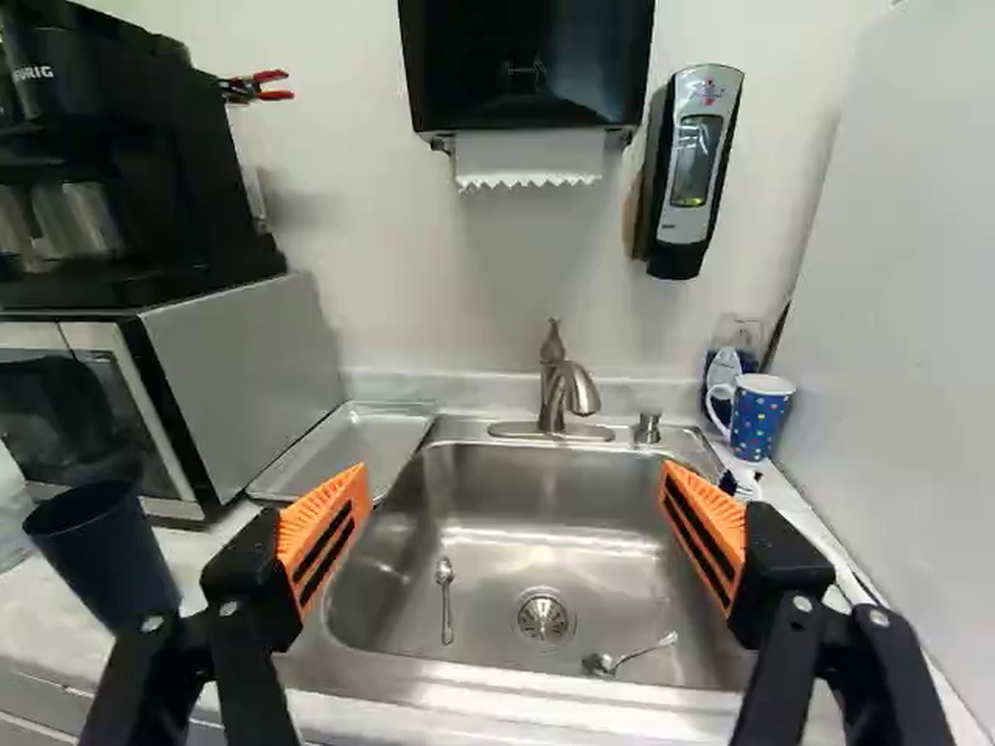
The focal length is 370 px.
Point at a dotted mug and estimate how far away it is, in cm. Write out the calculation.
Pixel: (762, 397)
Edge pixels: (731, 443), (758, 375)
Size in pixels = sqrt((758 - 731)^2 + (443 - 375)^2) = 73 px
Actual size ≈ 12.9 cm
Depth = focal length * actual size / size in pixels = 370 * 12.9 / 73 = 65.4 cm
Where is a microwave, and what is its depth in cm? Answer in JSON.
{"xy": [174, 397], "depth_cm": 46.1}
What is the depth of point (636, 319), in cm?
76.6
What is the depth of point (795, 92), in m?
0.56
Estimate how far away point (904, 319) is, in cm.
43.2
